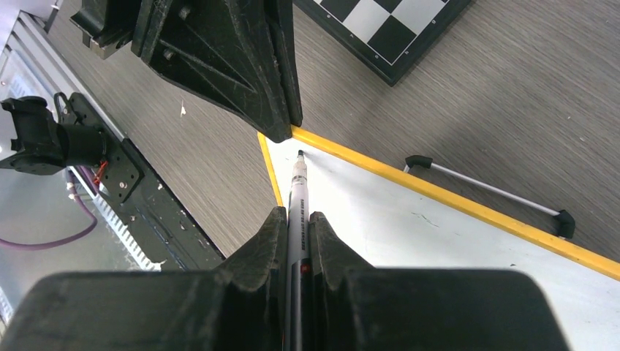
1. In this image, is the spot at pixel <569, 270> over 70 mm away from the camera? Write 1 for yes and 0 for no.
1
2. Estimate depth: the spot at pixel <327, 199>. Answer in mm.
About 208 mm
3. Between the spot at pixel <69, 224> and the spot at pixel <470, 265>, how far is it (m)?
About 0.626 m
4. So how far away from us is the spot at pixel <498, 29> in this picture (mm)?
About 296 mm
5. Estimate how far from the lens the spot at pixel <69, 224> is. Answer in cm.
About 54.7 cm
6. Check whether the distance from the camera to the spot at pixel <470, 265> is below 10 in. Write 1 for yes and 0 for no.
1
